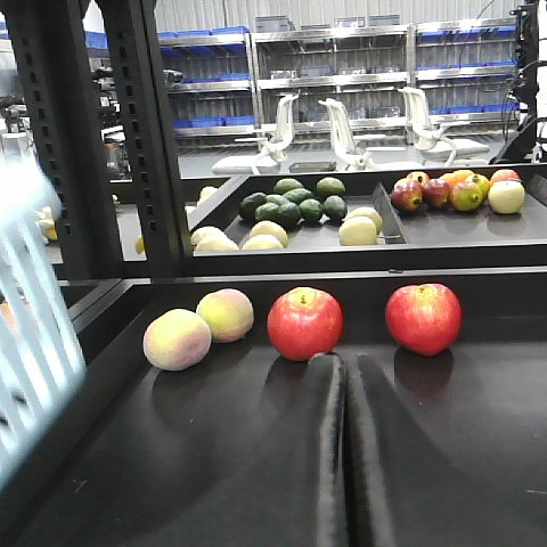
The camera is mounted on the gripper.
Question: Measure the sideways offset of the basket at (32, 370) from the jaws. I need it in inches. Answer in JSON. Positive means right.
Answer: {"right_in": -7.5}

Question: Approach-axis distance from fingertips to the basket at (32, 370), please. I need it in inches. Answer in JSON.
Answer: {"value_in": 8.2}

